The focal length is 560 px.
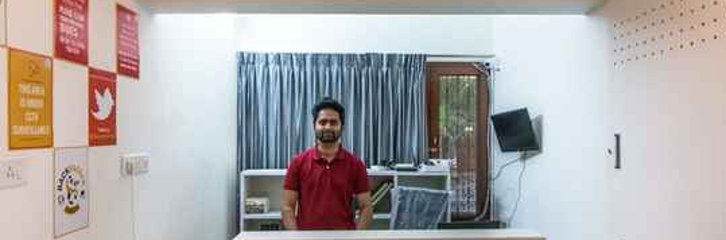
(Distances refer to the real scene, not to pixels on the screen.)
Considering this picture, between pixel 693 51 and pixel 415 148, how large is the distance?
9.68 ft

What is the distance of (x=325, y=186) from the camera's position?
3.24 metres

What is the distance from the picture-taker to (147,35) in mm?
2561

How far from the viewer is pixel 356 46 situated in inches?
186

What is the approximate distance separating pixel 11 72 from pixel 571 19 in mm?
2407

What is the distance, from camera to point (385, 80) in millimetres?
4608

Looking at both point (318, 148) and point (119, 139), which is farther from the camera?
point (318, 148)

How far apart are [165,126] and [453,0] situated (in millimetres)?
1501

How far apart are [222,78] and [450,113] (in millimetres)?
1893

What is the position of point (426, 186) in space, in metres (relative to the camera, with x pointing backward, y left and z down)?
(-4.64, -0.53, 0.55)

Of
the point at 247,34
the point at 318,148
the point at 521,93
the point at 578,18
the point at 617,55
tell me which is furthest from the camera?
the point at 247,34

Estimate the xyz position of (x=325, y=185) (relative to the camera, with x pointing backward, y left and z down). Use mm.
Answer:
(-3244, 211, 374)

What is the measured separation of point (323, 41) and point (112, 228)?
279 cm

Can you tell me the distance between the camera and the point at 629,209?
2.16 meters

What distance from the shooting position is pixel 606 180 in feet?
7.81

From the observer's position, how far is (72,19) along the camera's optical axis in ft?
6.20

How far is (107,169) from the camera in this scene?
2.16m

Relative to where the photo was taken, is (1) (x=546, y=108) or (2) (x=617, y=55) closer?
(2) (x=617, y=55)

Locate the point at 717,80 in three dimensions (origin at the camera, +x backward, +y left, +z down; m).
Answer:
(-1.63, -1.07, -0.12)

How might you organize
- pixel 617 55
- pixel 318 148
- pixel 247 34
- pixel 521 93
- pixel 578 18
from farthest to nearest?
pixel 247 34
pixel 521 93
pixel 318 148
pixel 578 18
pixel 617 55

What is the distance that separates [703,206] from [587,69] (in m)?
1.07

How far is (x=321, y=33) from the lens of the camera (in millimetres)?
4716

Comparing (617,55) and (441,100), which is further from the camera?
(441,100)
